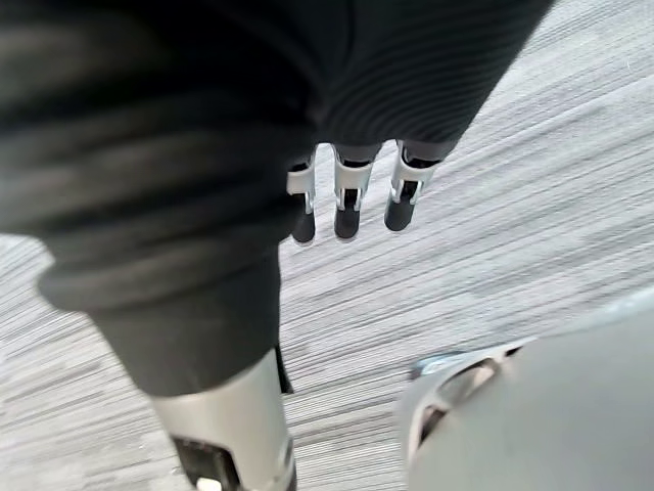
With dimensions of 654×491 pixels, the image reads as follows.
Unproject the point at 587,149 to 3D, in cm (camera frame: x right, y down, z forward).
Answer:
(39.4, -16.0, 45.3)

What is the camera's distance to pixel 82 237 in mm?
48

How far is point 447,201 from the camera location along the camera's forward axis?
514 millimetres

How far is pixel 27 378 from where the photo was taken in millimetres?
870

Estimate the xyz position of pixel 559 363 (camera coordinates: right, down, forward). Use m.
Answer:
(0.167, 0.073, 0.215)

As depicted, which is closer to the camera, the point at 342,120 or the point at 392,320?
the point at 342,120

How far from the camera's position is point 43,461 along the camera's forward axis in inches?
31.48

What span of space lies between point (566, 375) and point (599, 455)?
2.12 inches

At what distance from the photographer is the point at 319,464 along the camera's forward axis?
538 millimetres

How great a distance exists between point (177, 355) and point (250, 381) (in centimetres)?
1.7

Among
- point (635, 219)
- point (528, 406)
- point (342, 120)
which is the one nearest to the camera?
point (342, 120)

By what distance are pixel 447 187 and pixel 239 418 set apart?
52.9 cm

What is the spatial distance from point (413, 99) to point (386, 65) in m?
0.016

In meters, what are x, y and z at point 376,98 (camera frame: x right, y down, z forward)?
(0.014, -0.040, 0.077)

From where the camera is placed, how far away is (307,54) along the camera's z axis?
0.176ft

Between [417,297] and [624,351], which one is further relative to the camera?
[417,297]

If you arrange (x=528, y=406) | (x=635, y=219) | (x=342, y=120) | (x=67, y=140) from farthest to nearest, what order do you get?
(x=635, y=219)
(x=528, y=406)
(x=342, y=120)
(x=67, y=140)

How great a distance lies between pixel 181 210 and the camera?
0.164 ft

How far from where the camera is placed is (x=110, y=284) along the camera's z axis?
52 millimetres

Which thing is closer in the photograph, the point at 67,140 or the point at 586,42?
the point at 67,140

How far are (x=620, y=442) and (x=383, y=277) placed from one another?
1.272 ft

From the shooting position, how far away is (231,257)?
0.188ft

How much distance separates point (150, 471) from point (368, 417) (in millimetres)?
509
